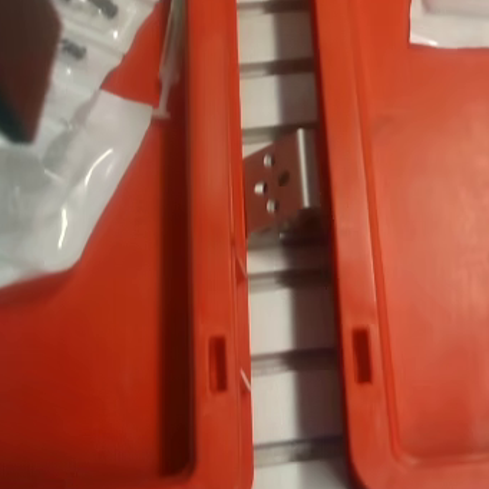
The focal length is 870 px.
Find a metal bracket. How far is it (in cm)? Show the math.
Pixel: (281, 171)
Endpoints: (276, 140), (284, 226)
Apparent size = √((284 - 276)² + (226 - 140)²) = 86 px
True size ≈ 4.4 cm
Distance from the camera = focal length × true size / apparent size = 870 × 4.4 / 86 = 44.5 cm
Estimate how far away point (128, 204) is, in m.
0.440
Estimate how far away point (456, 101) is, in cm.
47.1
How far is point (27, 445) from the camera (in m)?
0.392
